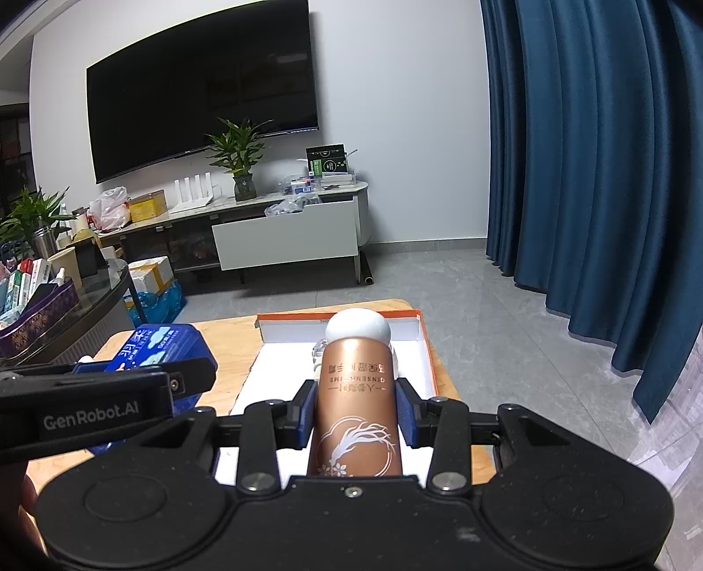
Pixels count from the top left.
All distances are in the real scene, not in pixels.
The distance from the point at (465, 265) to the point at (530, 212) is 1.7 feet.
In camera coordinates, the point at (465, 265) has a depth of 5.5 feet.
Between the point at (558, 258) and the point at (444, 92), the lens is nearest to the point at (558, 258).
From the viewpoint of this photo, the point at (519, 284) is 4.7 feet away.
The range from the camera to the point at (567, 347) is 3.2 feet.
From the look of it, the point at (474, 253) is 5.9 feet from the camera.
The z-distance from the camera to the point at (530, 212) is 4.1 feet.
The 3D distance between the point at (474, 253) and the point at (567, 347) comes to 3.1 feet.
